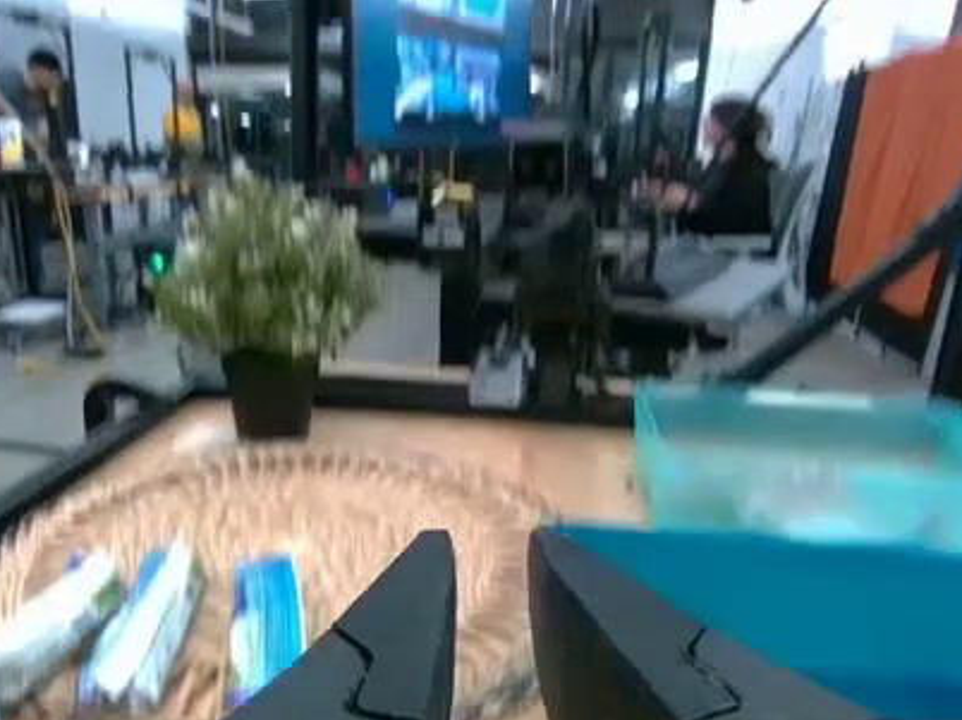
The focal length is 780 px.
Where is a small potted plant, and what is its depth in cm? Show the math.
Location: (271, 285)
Edges: (175, 259), (340, 347)
Span in the image = √((340 − 175)² + (347 − 259)²) = 187 px
True span ≈ 14.7 cm
Depth = focal length × true span ÷ span in the image = 780 × 14.7 ÷ 187 = 61.3 cm
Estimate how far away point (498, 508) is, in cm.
56.7
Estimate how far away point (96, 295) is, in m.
4.626
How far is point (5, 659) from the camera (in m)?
0.347
